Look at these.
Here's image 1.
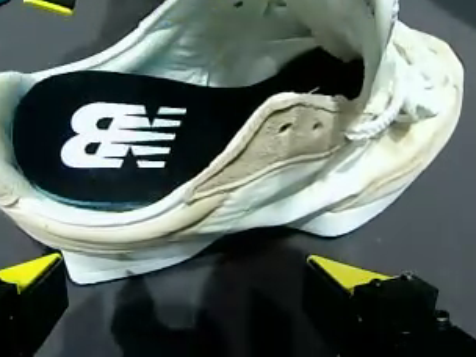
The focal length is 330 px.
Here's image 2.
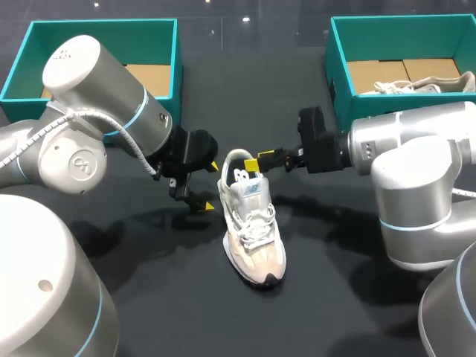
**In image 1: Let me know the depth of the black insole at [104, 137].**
0.125 meters

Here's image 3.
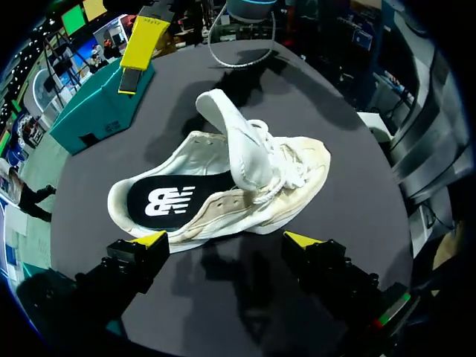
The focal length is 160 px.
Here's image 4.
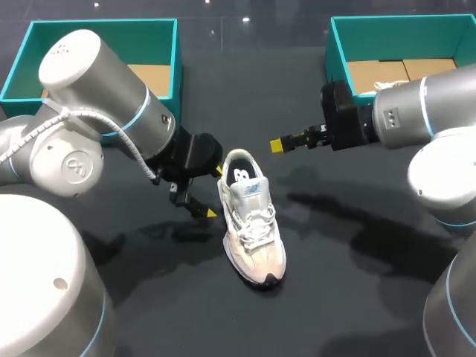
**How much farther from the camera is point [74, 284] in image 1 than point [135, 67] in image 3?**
0.068 meters

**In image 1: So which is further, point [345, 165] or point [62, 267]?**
Point [345, 165]

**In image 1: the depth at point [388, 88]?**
0.120 meters

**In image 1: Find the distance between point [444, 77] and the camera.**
0.164 meters

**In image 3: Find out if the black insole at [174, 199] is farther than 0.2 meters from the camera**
Nope

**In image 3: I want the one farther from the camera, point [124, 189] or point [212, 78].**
Point [212, 78]

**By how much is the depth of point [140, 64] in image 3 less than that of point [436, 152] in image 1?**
0.062 meters

